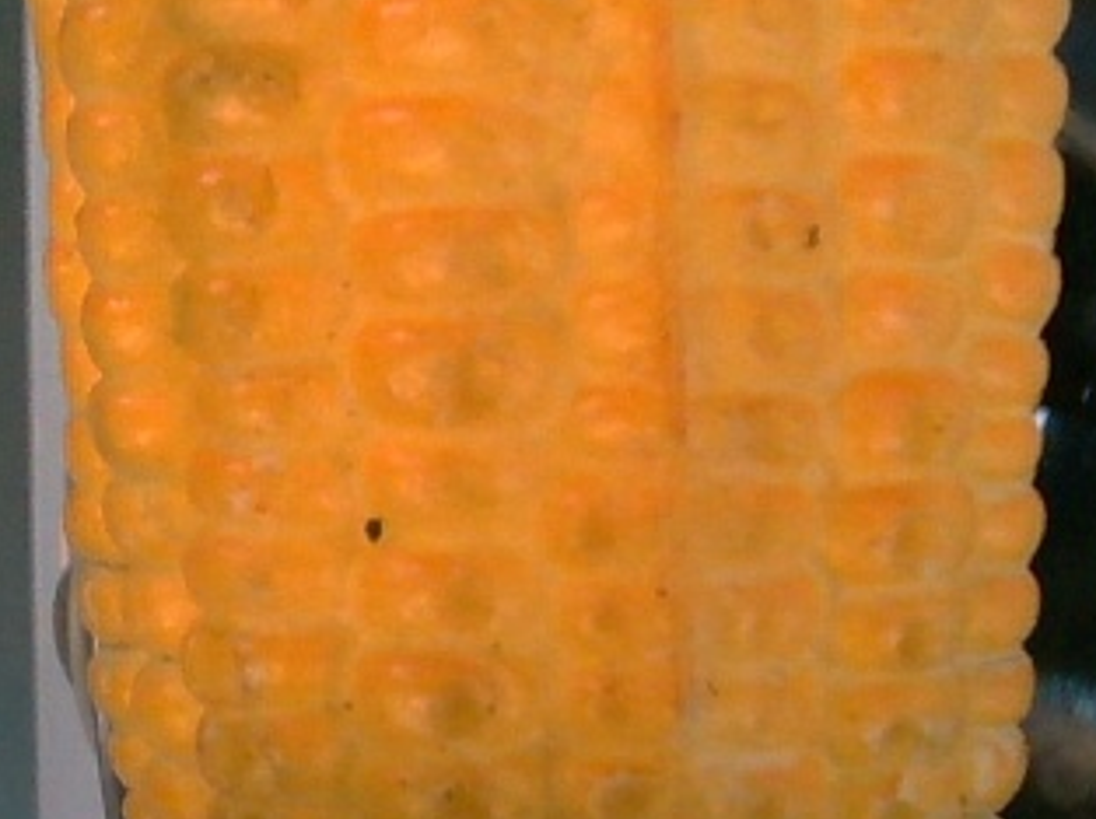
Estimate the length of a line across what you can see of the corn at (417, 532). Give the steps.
Physical size ≈ 4.4 cm
Edges: (71, 532), (1038, 532)
Apparent size = 1038 − 71 = 967 px
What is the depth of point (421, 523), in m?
0.057
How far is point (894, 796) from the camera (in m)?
0.061
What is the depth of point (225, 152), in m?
0.058
